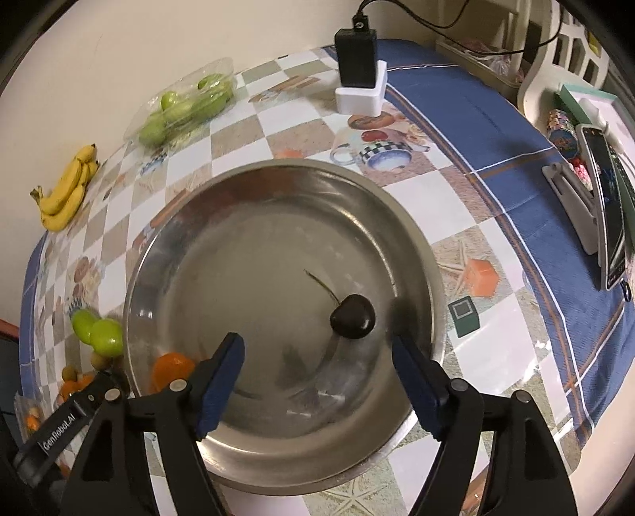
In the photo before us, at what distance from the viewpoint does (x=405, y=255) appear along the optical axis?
14.1cm

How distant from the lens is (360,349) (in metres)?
0.150

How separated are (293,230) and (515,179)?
0.225 meters

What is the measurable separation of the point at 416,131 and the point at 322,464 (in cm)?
29.1

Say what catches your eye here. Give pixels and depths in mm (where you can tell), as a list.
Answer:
- orange [172, 367]: 139 mm
- steel bowl [206, 253]: 194 mm
- phone stand [595, 198]
- white block [359, 101]: 208 mm
- dark cherry [352, 322]: 138 mm

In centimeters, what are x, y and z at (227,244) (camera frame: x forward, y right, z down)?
(19.3, -7.4, -2.4)

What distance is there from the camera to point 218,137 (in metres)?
0.253

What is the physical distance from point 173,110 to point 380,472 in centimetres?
43.7

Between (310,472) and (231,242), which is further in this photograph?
(231,242)

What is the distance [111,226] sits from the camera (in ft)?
0.804

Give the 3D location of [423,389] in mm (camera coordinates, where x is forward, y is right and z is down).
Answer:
(72, 37, 40)

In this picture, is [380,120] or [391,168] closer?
[391,168]

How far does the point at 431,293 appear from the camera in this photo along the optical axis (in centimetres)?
12.2

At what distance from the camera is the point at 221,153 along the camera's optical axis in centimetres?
23.9

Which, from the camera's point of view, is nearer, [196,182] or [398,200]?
[398,200]

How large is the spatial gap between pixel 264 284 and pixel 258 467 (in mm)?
131

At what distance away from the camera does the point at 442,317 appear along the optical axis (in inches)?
4.59

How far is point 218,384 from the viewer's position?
0.076 metres
